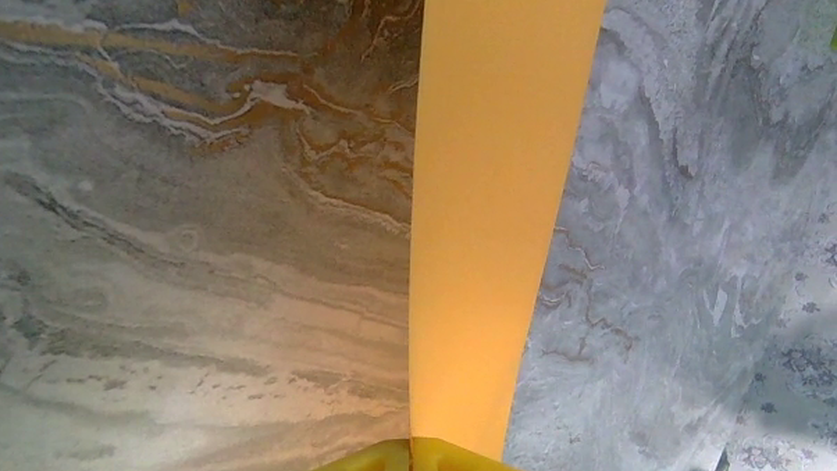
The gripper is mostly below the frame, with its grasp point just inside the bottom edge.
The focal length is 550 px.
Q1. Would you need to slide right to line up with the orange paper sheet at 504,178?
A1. yes

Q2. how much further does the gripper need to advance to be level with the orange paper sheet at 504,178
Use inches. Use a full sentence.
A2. Looking down the gripper's axis, the fingertips are behind the orange paper sheet at 504,178 by 2.6 in.

